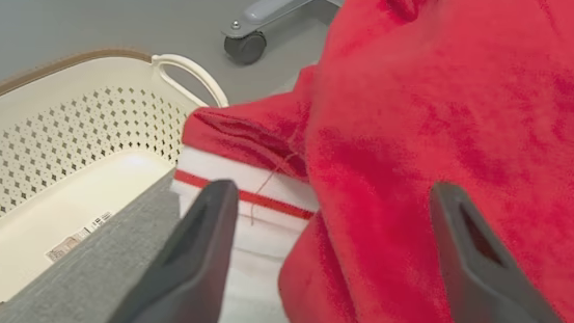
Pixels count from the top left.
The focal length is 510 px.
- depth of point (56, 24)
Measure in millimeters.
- around 875 mm
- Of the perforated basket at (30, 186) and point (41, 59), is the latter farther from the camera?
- yep
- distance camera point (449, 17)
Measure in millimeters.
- around 125 mm
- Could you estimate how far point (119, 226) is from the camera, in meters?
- around 0.211 m
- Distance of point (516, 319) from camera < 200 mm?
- yep
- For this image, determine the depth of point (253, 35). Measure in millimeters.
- around 833 mm
